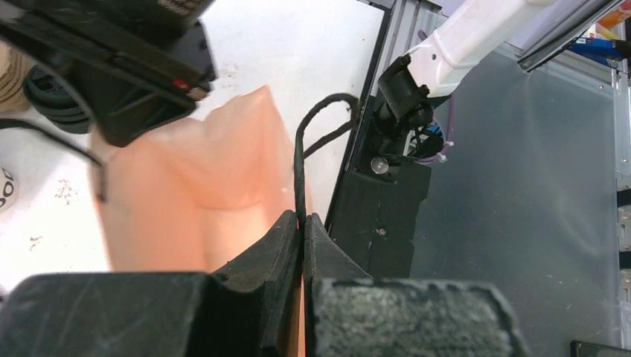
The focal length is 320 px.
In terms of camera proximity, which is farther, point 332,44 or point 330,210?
point 332,44

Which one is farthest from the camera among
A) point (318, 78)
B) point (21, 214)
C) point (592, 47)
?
point (592, 47)

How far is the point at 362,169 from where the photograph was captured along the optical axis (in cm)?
51.3

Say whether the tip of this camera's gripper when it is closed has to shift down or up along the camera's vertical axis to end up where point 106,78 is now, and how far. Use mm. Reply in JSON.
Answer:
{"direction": "up", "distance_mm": 71}

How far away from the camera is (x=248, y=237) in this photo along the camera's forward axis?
1.498 feet

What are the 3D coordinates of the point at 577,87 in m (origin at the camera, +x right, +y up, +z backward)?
(0.559, 0.202, -0.674)

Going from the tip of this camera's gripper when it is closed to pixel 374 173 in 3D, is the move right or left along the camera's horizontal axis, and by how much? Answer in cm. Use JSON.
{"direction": "right", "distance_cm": 10.2}

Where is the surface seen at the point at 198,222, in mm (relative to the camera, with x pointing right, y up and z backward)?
(-162, -55, -450)

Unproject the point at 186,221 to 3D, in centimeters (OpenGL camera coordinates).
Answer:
(-17.7, -5.4, -44.6)

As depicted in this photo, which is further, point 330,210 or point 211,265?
point 330,210

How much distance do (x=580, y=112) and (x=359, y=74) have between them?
476 mm

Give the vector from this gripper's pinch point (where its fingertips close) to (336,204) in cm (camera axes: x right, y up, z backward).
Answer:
(4.0, -1.6, -34.5)

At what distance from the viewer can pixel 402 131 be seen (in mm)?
522

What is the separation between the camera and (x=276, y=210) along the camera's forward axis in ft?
1.576

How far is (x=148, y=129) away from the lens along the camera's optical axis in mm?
208

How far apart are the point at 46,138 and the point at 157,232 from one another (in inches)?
8.12

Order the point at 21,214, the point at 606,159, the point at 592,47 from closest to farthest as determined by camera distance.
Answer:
the point at 21,214 < the point at 606,159 < the point at 592,47

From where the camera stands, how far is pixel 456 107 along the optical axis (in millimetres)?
595

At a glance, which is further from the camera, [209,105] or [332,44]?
[332,44]

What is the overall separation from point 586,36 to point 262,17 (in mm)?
734

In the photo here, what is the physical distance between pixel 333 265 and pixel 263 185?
411 millimetres

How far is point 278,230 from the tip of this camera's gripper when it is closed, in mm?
36

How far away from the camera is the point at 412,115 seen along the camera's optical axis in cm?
43.4

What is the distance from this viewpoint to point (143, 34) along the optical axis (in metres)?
0.136

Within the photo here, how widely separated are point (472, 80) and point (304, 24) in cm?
34.1

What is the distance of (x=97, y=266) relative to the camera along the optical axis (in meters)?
0.408

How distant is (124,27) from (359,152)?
1.384ft
